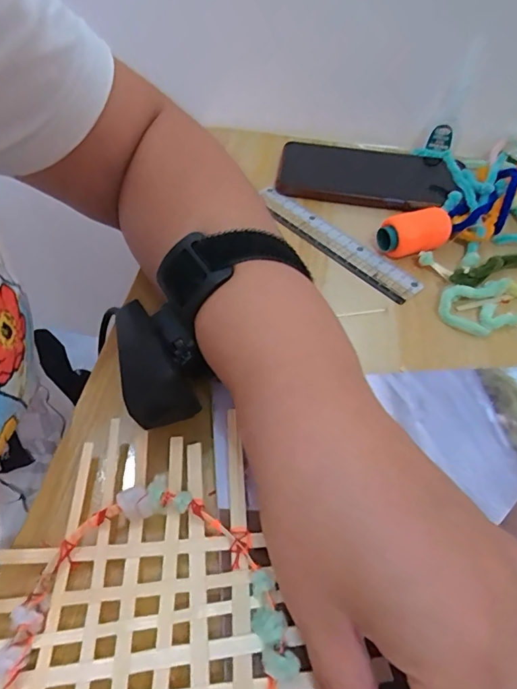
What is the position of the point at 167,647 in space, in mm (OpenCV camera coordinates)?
(-36, 118, 182)

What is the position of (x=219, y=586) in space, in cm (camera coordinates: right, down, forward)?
(-1.6, 10.1, 19.5)

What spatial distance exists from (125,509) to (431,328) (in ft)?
0.71

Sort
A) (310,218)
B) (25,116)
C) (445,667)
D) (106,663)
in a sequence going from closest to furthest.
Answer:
(445,667), (106,663), (25,116), (310,218)

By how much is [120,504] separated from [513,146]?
1.484ft

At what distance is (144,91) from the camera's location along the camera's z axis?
0.848ft

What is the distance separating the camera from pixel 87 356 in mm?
472

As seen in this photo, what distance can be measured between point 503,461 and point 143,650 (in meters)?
0.19

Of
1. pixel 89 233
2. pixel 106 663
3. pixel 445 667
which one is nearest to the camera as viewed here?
pixel 445 667

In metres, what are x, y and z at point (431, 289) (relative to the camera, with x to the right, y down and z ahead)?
(0.122, -0.039, 0.325)

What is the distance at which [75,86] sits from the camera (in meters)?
0.22

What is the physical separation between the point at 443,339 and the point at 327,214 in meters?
0.14

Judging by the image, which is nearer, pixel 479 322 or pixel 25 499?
pixel 25 499

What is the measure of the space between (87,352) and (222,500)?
1.007 ft

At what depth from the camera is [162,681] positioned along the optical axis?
175mm

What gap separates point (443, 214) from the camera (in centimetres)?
33.5

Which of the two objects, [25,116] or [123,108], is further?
[123,108]

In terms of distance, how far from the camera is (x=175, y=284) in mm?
212

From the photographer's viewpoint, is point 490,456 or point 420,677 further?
point 490,456

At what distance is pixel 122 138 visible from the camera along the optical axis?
259mm

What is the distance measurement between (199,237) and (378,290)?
0.16 metres

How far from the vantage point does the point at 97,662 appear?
0.18 metres

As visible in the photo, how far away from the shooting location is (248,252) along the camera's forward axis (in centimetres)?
20.5
